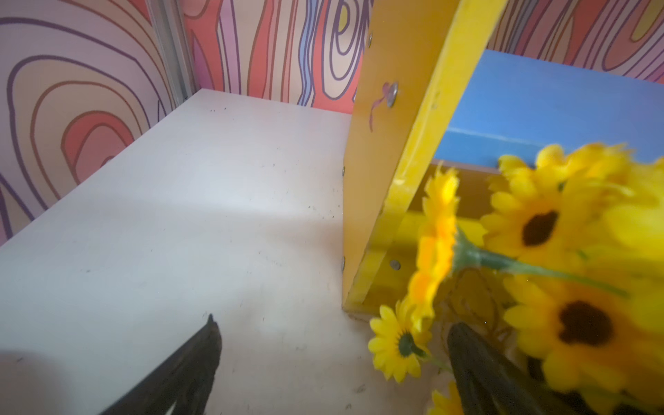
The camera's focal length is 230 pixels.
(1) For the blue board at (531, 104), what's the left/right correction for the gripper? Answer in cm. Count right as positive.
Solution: 10
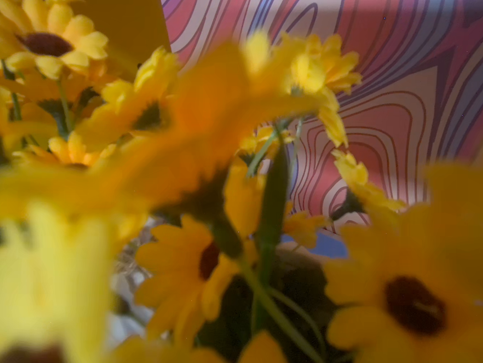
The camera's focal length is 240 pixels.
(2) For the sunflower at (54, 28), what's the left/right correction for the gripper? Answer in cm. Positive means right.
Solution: -10
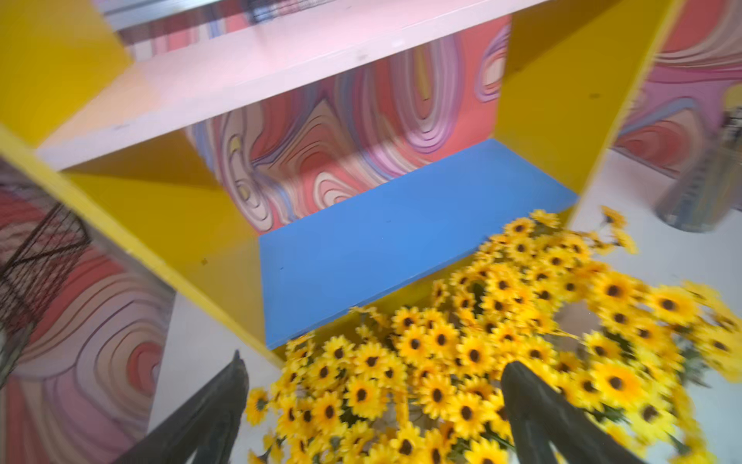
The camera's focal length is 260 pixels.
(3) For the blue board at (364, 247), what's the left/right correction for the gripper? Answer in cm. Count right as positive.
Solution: -1
